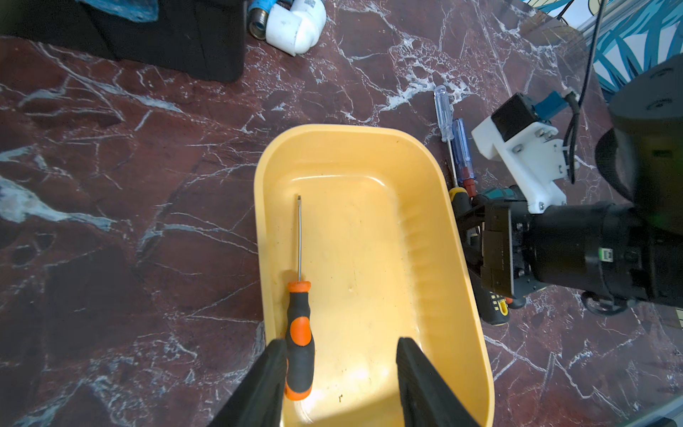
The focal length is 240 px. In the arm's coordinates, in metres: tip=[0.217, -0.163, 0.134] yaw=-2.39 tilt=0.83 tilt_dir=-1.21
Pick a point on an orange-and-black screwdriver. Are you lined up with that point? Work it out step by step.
Orange-and-black screwdriver: pixel (300, 333)
Spot straight below the gripper: (289, 317)
Gap right in the image ≈ 0.007 m
Gap up in the image ≈ -0.011 m
Image right, in the arm's axes = (cos(yaw), sin(yaw)) = (cos(-2.39), sin(-2.39)) = (-0.731, -0.683)
Image up, in the arm's axes = (-sin(yaw), cos(yaw)) = (0.683, -0.731)
Move = gap right × image right + gap up × image up = 0.007 × (-0.731, -0.683) + (-0.011) × (0.683, -0.731) = (-0.013, 0.003) m
Target = tip + move = (0.217, -0.163) + (-0.013, 0.003) = (0.204, -0.160) m
Distance to move = √((-0.013)² + 0.003²) = 0.013 m
Lined up (within 0.02 m)? 0.013 < 0.02, so yes
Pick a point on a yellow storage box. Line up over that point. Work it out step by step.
Yellow storage box: pixel (369, 259)
Spot straight below the gripper: (289, 317)
Gap right in the image ≈ 0.079 m
Gap up in the image ≈ 0.047 m
Image right, in the arm's axes = (cos(yaw), sin(yaw)) = (cos(-2.39), sin(-2.39)) = (-0.731, -0.683)
Image up, in the arm's axes = (-sin(yaw), cos(yaw)) = (0.683, -0.731)
Move = gap right × image right + gap up × image up = 0.079 × (-0.731, -0.683) + 0.047 × (0.683, -0.731) = (-0.026, -0.088) m
Target = tip + move = (0.217, -0.163) + (-0.026, -0.088) = (0.191, -0.251) m
Distance to move = √((-0.026)² + (-0.088)²) = 0.092 m
Lined up already (within 0.02 m)? 0.092 ≥ 0.02, so no
